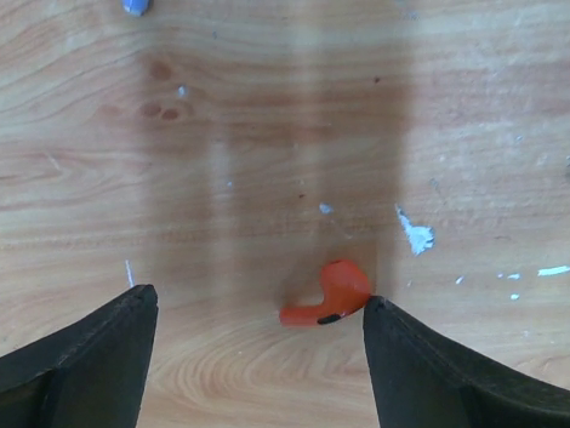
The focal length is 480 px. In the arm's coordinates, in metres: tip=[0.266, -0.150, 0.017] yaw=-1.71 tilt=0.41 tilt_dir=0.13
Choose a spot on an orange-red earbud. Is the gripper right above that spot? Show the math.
Orange-red earbud: pixel (346, 289)
Going straight down, the gripper lands at: (258, 291)
Error right in the image ~ 0.027 m
Error up in the image ~ 0.006 m
Image right, in the arm's axes = (cos(yaw), sin(yaw)) = (cos(-1.71), sin(-1.71)) = (-0.139, -0.990)
Image up, in the arm's axes = (-sin(yaw), cos(yaw)) = (0.990, -0.139)
Move = error right * image right + error up * image up = 0.027 * (-0.139, -0.990) + 0.006 * (0.990, -0.139) = (0.002, -0.028) m
New position = tip + move = (0.266, -0.150) + (0.002, -0.028) = (0.268, -0.178) m
Length of the move = sqrt(0.002**2 + (-0.028)**2) = 0.028 m
Lined up (within 0.02 m)? 0.028 >= 0.02, so no
